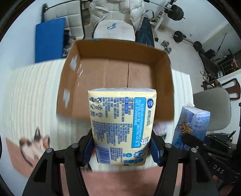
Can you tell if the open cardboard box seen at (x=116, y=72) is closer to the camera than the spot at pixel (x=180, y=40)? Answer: yes
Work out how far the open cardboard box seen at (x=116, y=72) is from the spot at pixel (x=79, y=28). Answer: 69 centimeters
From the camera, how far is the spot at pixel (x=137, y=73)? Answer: 34 centimeters
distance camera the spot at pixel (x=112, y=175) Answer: 25 centimeters
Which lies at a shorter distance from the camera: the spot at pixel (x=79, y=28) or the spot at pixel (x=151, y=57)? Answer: the spot at pixel (x=151, y=57)
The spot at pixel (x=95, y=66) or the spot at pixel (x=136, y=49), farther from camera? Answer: the spot at pixel (x=95, y=66)
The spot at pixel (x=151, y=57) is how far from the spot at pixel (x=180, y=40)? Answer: 178 centimeters
